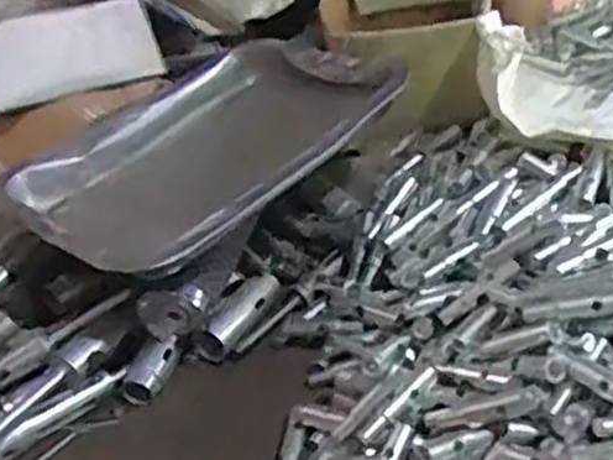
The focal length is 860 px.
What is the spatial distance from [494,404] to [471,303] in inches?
2.85

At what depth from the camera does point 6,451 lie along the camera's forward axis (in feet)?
1.615

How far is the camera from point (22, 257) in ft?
1.891

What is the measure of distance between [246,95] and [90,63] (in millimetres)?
116

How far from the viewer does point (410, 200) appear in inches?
22.31

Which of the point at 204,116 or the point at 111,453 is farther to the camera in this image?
the point at 204,116

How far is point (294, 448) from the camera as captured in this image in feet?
1.549

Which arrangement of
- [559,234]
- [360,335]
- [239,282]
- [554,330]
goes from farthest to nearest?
[239,282] > [360,335] > [559,234] > [554,330]

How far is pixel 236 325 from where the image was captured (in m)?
0.543

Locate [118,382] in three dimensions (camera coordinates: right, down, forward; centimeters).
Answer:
(-11.4, 9.3, 52.8)

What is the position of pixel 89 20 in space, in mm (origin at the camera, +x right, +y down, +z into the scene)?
(-155, -150, 625)

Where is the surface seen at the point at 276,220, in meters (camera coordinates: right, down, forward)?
(-0.022, -0.007, 0.619)

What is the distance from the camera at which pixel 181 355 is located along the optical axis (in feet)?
1.765

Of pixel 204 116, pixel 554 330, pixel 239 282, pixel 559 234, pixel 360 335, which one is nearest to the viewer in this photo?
pixel 554 330

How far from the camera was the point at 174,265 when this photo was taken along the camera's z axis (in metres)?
0.479

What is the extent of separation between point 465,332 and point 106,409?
220 millimetres

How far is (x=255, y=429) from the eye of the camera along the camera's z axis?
50.0cm

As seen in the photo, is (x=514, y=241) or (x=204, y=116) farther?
(x=204, y=116)

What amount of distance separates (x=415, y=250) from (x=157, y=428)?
0.188 m

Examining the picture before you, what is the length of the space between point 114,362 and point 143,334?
0.028 metres

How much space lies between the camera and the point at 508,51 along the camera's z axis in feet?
1.838

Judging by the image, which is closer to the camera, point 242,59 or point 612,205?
point 612,205

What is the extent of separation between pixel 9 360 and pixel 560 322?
0.326 m
